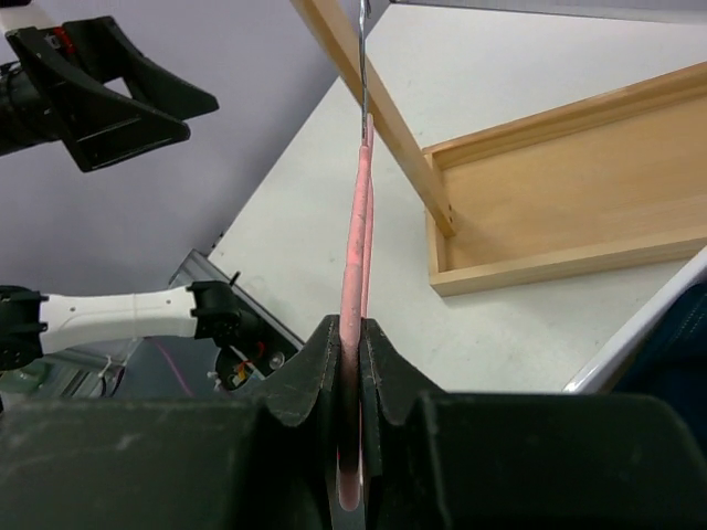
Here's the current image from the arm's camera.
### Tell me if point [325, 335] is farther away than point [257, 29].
no

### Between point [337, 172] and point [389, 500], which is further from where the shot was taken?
point [337, 172]

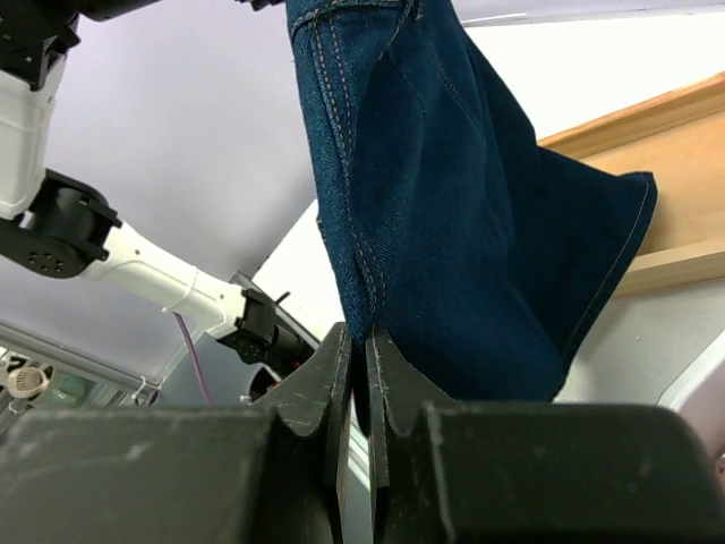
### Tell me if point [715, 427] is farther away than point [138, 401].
no

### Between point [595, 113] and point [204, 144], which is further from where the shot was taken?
point [204, 144]

